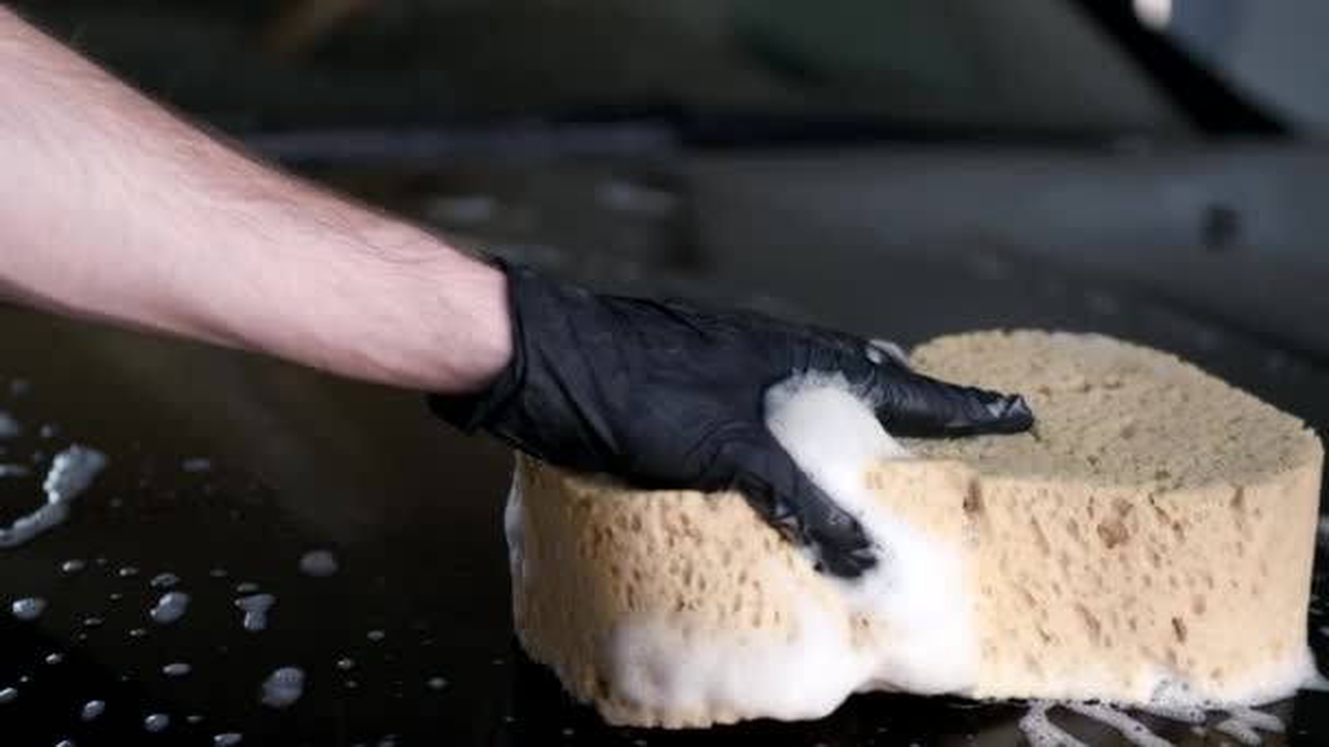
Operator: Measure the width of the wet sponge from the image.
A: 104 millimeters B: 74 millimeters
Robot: A
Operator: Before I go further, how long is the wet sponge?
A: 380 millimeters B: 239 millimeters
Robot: B
